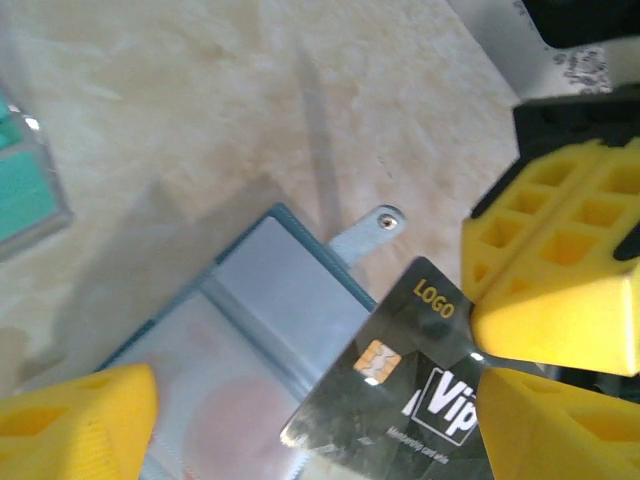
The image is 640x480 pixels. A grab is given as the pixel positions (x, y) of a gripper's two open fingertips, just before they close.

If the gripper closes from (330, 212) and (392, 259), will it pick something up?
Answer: Yes

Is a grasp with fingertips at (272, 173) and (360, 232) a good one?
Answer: No

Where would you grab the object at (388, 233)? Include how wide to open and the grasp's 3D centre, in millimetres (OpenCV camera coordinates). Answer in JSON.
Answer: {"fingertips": [[320, 208], [400, 260]], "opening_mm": 67, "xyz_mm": [32, -5, 252]}

